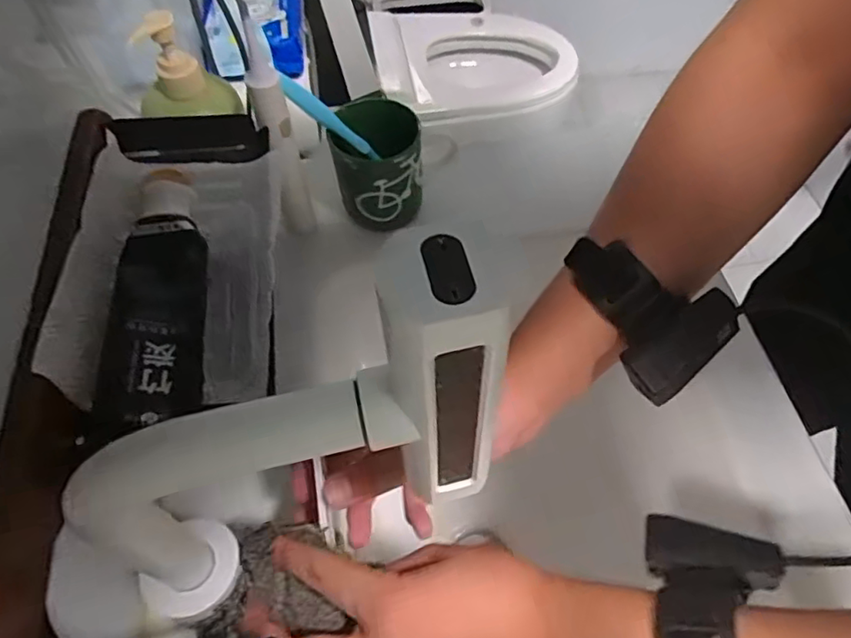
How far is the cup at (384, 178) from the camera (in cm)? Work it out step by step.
Edge pixels: (374, 94), (374, 232)
Real size: about 12.8 cm
Size in pixels = 232 - 94 = 138 px
Focal length: about 580 px
Distance from the camera = focal length * real size / size in pixels = 580 * 12.8 / 138 = 53.8 cm
